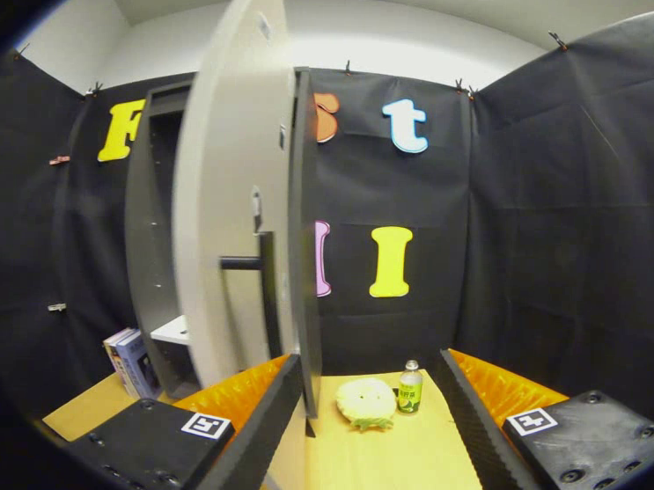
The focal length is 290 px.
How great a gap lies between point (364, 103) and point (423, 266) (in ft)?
2.60

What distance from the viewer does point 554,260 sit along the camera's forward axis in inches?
26.38

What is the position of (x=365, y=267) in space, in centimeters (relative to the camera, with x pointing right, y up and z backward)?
(14.4, -10.0, -107.8)

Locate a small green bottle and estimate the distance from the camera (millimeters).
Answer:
(410, 388), 626 millimeters

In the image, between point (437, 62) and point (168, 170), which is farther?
point (437, 62)

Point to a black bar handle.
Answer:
[251, 263]

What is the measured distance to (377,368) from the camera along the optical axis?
3.674 feet

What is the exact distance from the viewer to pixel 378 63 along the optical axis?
3.382 feet

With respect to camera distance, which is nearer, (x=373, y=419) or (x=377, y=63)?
(x=373, y=419)

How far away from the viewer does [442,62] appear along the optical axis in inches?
41.26

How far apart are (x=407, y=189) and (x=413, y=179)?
53 mm

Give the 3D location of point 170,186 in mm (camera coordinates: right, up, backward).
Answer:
(-414, 165, -660)

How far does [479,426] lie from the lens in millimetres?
71

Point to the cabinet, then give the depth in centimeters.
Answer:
(154, 215), 59.7 centimeters

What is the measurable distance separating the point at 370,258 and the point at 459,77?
1.09 m

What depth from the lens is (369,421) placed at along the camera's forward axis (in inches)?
23.64

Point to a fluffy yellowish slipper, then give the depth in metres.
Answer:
(366, 401), 0.637 metres

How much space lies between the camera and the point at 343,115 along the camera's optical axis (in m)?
1.00

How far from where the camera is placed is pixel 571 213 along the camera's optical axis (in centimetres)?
60.0

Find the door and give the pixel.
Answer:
[233,197]

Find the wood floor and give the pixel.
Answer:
(374, 479)

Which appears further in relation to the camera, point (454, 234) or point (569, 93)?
point (454, 234)

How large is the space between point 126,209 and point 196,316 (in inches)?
19.74
